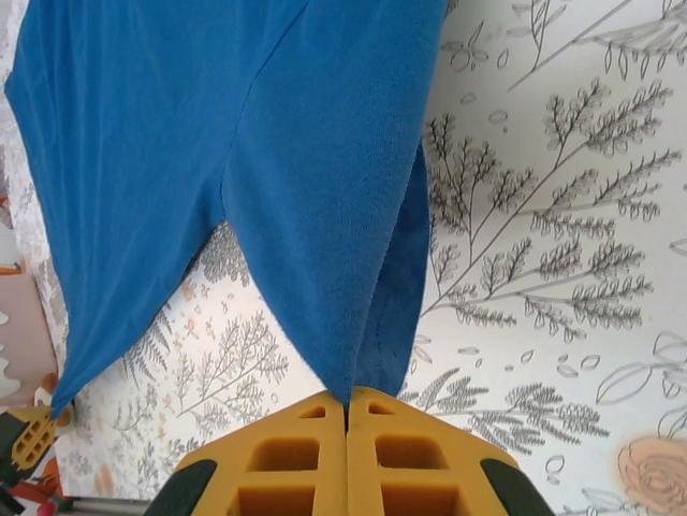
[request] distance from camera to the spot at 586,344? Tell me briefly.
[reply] Looks like 14.6 cm.
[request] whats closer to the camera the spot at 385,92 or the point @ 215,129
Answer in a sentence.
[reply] That's the spot at 385,92.
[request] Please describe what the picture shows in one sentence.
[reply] A blue fabric item is stretched over a pale surface decorated with leafy line drawings, with a yellow gripper at its lower edge and another yellow gripper at its far corner on the left.
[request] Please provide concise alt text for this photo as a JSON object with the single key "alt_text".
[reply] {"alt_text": "Yellow gripper fingers at the edge of a blue cloth above a white surface printed with botanical drawings"}
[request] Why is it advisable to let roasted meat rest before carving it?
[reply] Resting allows the juices to redistribute, so that less liquid is lost when the meat is carved.
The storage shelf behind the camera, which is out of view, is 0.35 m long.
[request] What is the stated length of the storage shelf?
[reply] The storage shelf is stated to be 0.35 m long.
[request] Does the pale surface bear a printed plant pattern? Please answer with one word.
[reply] Yes
